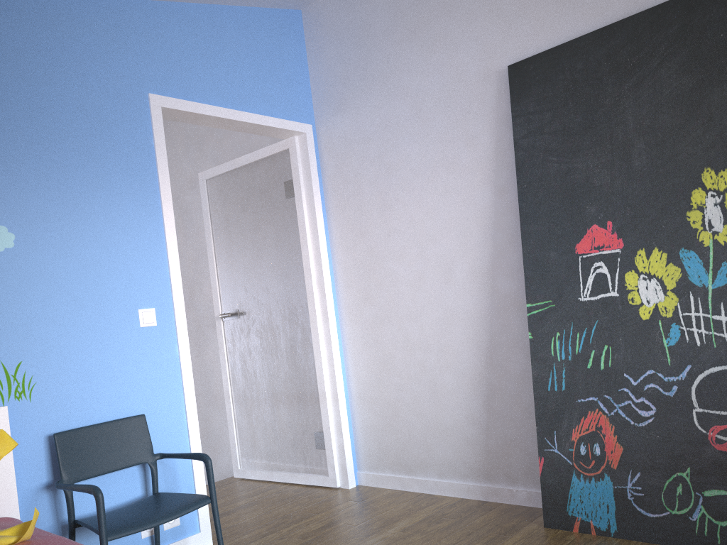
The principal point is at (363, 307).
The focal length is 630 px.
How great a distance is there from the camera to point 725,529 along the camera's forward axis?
2185mm

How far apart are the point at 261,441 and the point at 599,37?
294 centimetres

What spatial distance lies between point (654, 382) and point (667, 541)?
1.92 ft

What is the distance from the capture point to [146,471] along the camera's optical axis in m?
2.74

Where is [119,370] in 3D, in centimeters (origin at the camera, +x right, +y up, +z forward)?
(-105, -27, 270)

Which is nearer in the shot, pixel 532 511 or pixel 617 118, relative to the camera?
pixel 617 118

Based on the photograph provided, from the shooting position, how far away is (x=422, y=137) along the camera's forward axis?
320 centimetres

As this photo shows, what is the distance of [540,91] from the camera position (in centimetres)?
271

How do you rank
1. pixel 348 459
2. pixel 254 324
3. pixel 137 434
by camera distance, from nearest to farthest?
pixel 137 434, pixel 348 459, pixel 254 324

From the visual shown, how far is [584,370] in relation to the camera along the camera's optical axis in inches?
100

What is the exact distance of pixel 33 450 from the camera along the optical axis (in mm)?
2416

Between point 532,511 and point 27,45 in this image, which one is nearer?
point 27,45

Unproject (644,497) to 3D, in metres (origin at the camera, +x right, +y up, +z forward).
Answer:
(1.06, -0.72, 2.37)

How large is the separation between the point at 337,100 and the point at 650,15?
67.6 inches

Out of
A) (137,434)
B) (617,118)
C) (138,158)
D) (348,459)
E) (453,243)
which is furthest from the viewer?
(348,459)

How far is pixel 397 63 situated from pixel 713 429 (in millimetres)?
2269

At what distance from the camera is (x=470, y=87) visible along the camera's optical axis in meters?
3.00

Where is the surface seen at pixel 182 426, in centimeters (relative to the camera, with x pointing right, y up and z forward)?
(-83, -55, 289)

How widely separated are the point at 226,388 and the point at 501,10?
2.79 meters

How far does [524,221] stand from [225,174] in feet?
7.05

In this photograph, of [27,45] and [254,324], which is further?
[254,324]

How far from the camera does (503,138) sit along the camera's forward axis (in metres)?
2.89

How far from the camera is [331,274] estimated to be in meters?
3.69
